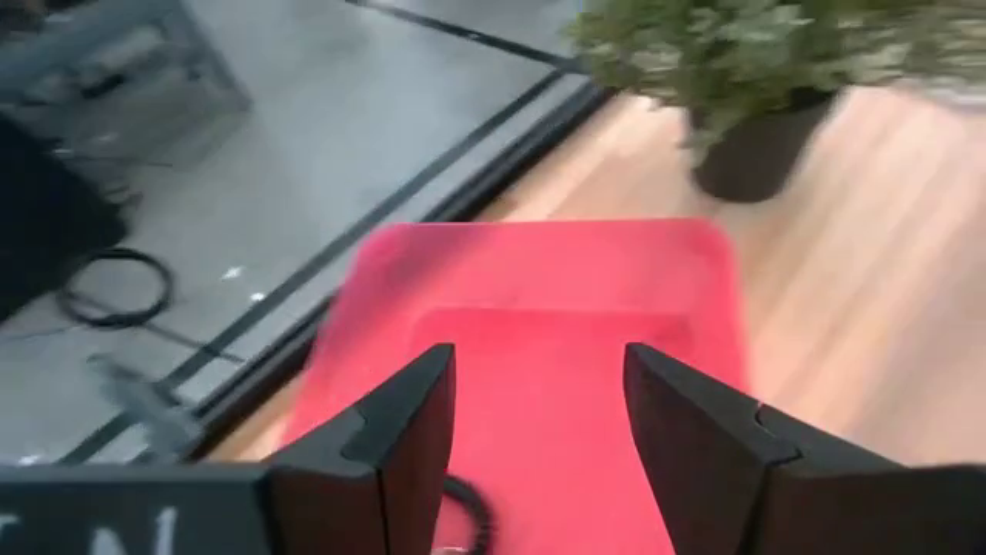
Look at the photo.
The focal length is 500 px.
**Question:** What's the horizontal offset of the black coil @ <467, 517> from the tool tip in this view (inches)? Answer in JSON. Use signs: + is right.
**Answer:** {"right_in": -1.0}

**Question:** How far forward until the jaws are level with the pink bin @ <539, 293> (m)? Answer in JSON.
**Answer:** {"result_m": 0.186}

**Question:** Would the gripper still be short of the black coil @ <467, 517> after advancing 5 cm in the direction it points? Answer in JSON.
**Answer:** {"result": true}

